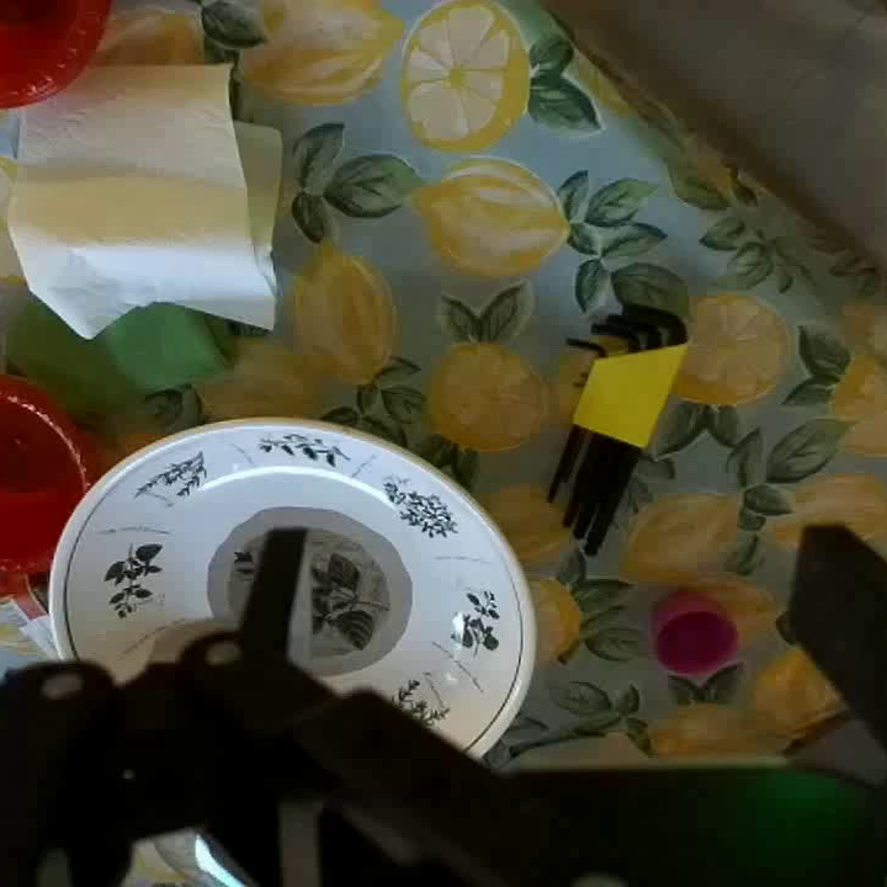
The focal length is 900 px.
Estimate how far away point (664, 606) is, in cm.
65.7
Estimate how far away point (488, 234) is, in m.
0.546
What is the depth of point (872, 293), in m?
0.849
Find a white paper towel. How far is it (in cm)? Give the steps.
Location: (138, 217)
Edges: (11, 201), (276, 201)
Apparent size = 276 - 11 = 265 px
Actual size ≈ 14.6 cm
Depth = focal length · actual size / apparent size = 900 · 14.6 / 265 = 49.6 cm
